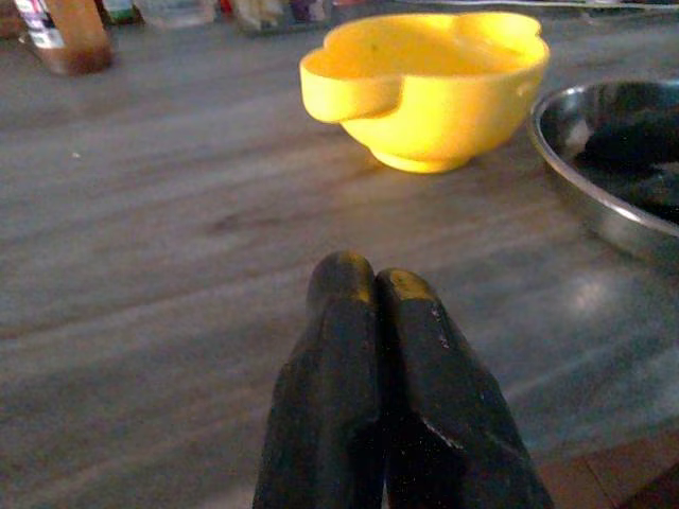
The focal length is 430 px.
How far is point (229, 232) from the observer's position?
0.176 meters

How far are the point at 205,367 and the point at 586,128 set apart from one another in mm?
206

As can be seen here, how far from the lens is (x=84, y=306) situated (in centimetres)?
14.7

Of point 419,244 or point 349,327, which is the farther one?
point 419,244

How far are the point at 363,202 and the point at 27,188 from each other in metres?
0.164

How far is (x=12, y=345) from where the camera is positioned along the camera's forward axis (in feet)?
0.446

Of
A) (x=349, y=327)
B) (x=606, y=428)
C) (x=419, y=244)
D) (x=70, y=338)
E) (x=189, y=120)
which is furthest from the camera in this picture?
(x=189, y=120)

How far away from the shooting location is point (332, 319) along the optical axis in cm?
6.9

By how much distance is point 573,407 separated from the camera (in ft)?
0.378

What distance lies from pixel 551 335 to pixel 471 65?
0.170 m

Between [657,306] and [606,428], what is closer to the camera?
[606,428]

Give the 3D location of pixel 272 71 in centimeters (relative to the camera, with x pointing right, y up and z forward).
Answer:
(-5.2, 13.4, 32.0)

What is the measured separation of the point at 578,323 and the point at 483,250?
42 mm

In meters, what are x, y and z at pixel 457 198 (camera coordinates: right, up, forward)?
(0.051, 0.023, 0.188)

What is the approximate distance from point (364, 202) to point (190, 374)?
0.101m

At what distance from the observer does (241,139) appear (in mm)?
237

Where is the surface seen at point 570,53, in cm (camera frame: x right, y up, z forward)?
(17.7, 15.2, 32.9)

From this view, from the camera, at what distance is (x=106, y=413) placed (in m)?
0.118

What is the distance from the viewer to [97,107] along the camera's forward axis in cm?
28.0

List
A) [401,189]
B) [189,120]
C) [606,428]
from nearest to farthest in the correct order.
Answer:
[606,428], [401,189], [189,120]

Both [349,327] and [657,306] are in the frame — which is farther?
[657,306]

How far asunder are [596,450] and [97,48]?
16.48 inches

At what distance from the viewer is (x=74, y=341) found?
13.6cm
